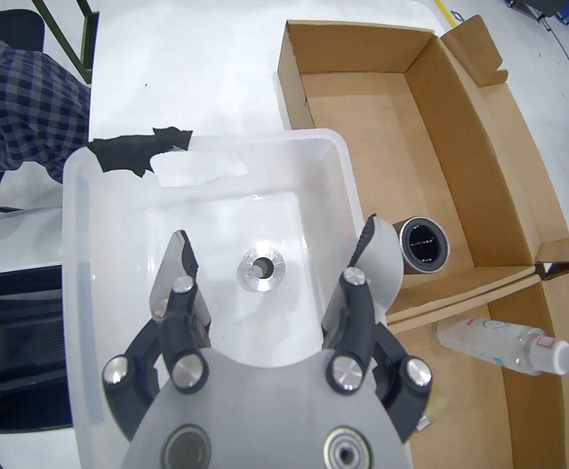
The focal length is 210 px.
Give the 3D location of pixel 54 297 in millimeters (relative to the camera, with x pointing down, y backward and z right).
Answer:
(168, -491, -523)

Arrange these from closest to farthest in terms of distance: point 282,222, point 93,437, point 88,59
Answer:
point 93,437 → point 282,222 → point 88,59

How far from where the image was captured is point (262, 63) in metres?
0.286

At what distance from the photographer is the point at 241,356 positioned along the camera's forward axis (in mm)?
209

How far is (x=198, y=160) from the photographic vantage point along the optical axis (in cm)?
16.3

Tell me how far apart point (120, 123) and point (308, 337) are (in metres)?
0.324

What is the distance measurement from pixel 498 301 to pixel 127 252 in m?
0.430

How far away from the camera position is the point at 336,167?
0.163 metres

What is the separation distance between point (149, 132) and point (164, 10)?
0.210 meters

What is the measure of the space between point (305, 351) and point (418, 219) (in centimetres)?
16.9

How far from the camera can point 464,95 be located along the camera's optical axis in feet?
0.774

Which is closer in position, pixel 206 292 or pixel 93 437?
pixel 93 437

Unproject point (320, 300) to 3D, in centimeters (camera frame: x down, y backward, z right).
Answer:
(7.8, -22.6, 5.1)

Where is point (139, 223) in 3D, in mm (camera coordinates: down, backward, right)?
(-5, -224, -140)

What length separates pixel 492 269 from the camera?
0.223 metres

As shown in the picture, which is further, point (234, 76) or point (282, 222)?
point (234, 76)

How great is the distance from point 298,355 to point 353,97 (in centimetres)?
33.1

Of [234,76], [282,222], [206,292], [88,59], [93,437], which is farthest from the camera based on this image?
[88,59]

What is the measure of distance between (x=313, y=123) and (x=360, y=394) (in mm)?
202

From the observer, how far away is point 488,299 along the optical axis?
0.179 metres

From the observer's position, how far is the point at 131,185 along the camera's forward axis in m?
0.180

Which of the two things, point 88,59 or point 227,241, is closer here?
point 227,241

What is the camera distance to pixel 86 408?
4.33 inches
